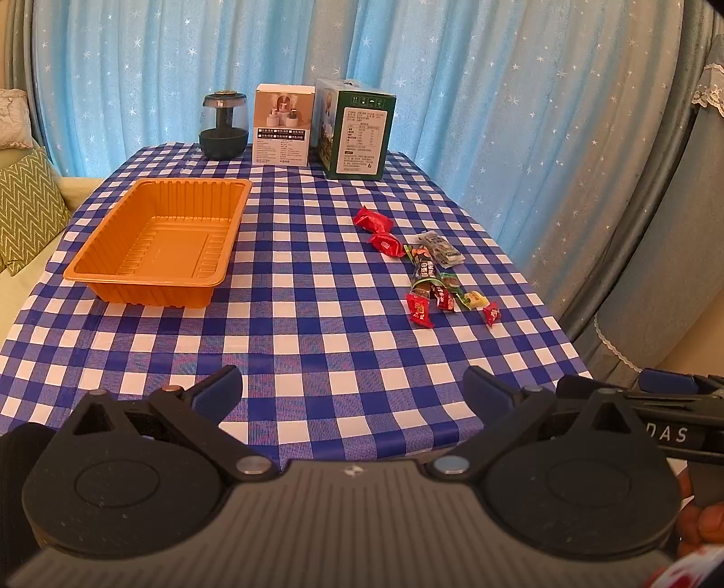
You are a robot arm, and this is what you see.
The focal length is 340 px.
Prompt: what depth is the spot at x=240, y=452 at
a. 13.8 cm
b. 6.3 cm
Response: b.

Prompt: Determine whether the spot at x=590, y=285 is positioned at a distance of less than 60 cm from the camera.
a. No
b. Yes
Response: a.

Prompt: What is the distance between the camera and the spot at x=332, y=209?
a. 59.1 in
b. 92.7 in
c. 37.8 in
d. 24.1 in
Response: d.

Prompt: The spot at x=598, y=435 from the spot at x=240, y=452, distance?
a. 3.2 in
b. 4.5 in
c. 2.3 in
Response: a.

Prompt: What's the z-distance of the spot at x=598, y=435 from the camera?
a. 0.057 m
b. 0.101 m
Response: a.

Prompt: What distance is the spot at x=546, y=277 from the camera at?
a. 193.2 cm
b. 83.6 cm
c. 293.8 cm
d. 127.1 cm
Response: d.

